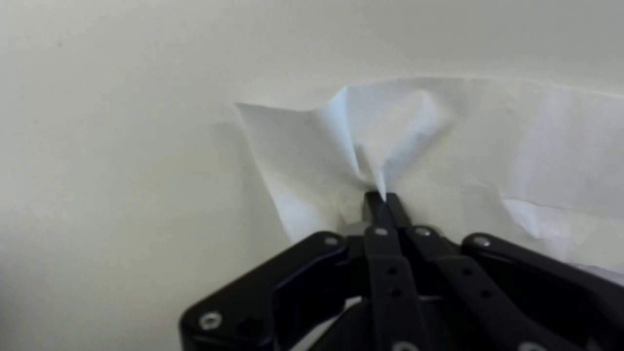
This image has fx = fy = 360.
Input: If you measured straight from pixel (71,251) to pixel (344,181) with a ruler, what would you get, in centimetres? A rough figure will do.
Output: 13 centimetres
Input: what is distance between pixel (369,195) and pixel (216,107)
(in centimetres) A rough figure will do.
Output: 8 centimetres
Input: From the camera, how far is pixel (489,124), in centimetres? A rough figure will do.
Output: 17 centimetres
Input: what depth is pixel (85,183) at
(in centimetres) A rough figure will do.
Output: 17 centimetres
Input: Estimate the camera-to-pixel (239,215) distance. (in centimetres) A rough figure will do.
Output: 17 centimetres
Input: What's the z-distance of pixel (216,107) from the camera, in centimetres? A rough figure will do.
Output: 16 centimetres
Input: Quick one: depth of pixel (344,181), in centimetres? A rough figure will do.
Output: 17 centimetres
